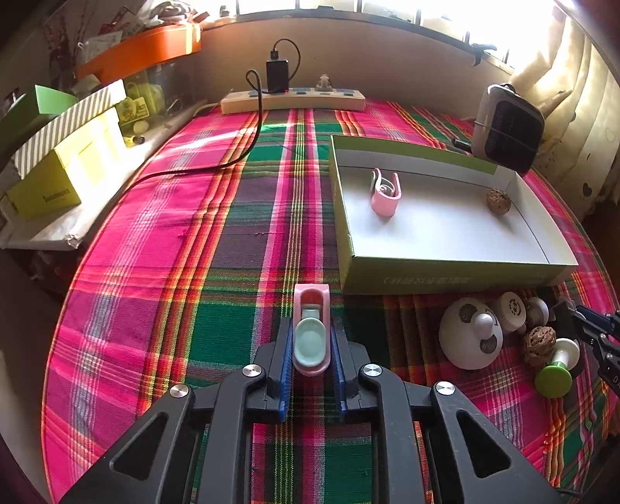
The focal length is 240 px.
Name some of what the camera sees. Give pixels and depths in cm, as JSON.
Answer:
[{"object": "white panda dome", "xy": [470, 339], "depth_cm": 10.5}, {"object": "walnut", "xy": [498, 201], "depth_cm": 18.2}, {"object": "green-sided white box", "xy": [434, 271], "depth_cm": 11.6}, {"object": "mint lid", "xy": [312, 333], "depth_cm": 10.4}, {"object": "power strip", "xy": [293, 101], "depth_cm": 33.8}, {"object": "pink clip", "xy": [384, 193], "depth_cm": 18.3}]

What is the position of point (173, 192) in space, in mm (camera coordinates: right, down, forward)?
(-133, -69, 200)

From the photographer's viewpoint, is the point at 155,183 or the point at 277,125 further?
the point at 277,125

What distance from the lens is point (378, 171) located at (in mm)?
189

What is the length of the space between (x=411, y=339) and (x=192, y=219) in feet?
0.59

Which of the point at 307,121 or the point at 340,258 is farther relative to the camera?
the point at 307,121

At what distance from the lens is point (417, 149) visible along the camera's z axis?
199 mm

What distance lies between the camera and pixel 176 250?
15.8cm

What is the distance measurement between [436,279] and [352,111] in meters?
0.35

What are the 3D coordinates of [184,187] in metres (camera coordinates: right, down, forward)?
(-0.124, -0.074, 0.203)

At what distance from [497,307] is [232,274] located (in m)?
0.18

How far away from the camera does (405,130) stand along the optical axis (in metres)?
0.31

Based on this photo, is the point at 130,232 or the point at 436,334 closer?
the point at 436,334

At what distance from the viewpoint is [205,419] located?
0.06 m

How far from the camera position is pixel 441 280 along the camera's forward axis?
123mm

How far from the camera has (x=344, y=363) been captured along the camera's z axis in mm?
81

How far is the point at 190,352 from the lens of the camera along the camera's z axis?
0.382 feet

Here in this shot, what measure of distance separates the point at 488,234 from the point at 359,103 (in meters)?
0.31
